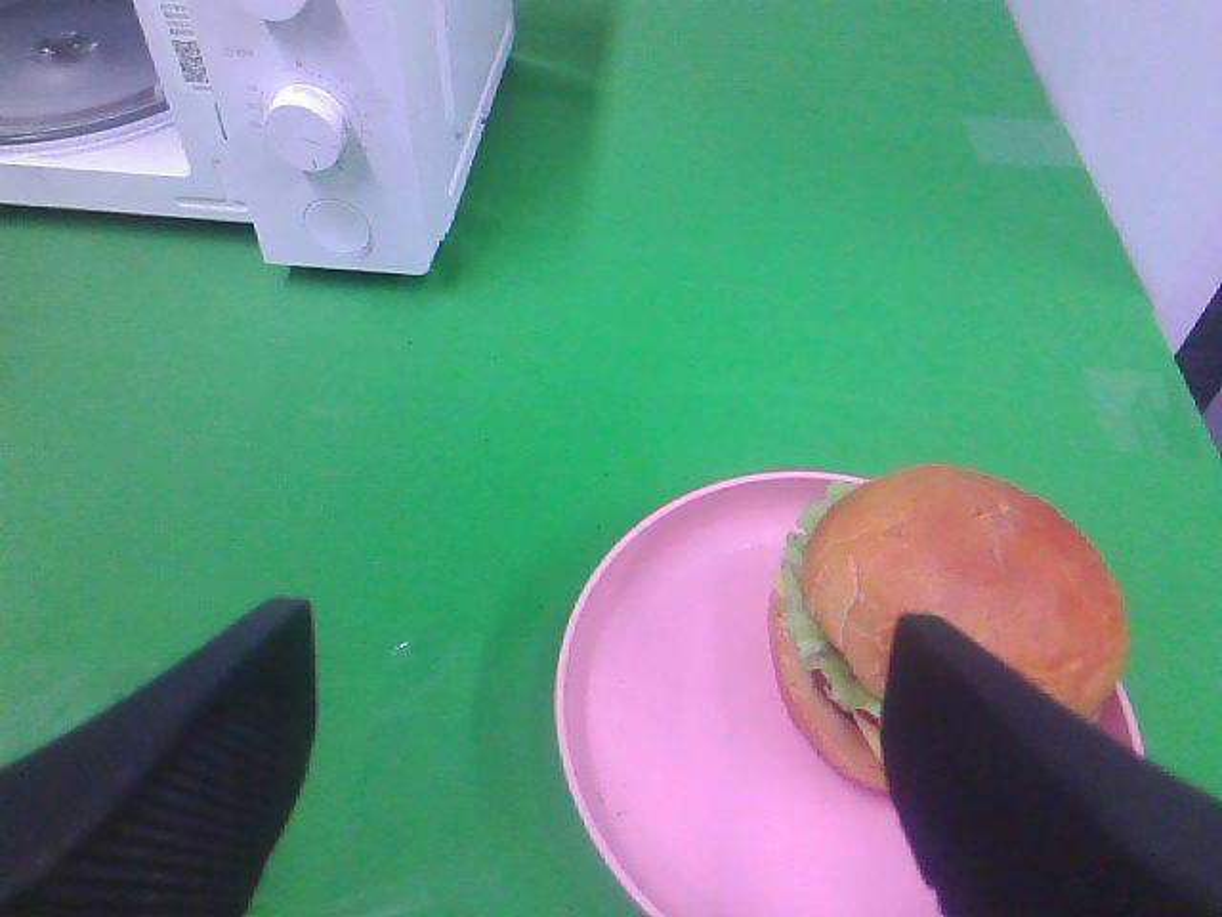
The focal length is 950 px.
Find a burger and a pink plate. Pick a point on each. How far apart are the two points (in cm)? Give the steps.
Burger: pixel (957, 545), depth ≈ 29.9 cm
Pink plate: pixel (715, 812), depth ≈ 35.1 cm
Offset in the image plane ≈ 12.6 cm
Depth offset = 35.1 − 29.9 = 5.2 cm
Total distance = √(offset in the image plane² + depth offset²) = √(12.6² + 5.2²) = 13.6 cm
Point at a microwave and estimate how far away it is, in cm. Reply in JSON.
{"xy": [319, 123], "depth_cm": 43.7}
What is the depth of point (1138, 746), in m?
0.346
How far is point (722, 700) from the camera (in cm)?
38.0
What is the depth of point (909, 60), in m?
0.708
